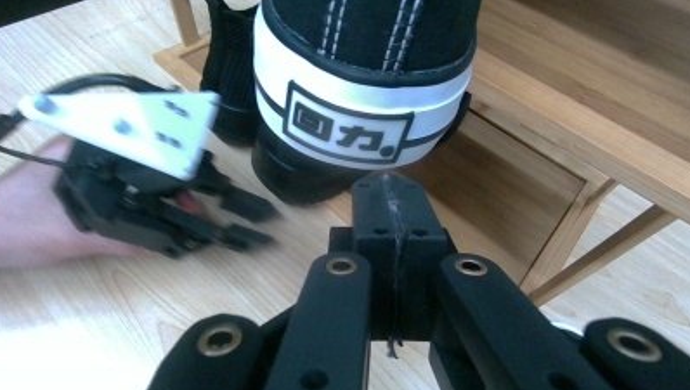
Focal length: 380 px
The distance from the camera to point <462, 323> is 2.5 in.
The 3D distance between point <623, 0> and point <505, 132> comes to 7.6 in.
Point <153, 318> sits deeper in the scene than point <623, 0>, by 1.9 in.
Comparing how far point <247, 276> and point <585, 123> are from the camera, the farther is point <247, 276>.
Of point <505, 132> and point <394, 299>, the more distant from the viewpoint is point <505, 132>.
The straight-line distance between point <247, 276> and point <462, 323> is 10.1 in.
